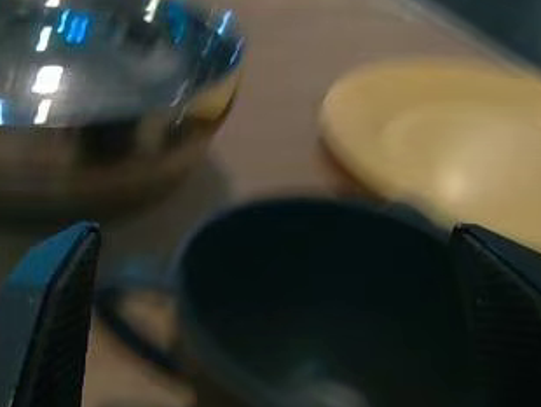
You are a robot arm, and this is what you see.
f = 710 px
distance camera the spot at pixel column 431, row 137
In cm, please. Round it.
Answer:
39
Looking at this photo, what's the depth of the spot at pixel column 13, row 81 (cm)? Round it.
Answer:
31
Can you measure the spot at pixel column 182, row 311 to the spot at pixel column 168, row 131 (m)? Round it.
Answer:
0.09
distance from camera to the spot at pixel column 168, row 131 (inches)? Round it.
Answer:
10
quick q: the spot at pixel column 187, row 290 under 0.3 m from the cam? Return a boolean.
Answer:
true
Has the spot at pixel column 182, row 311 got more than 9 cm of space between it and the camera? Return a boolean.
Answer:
true
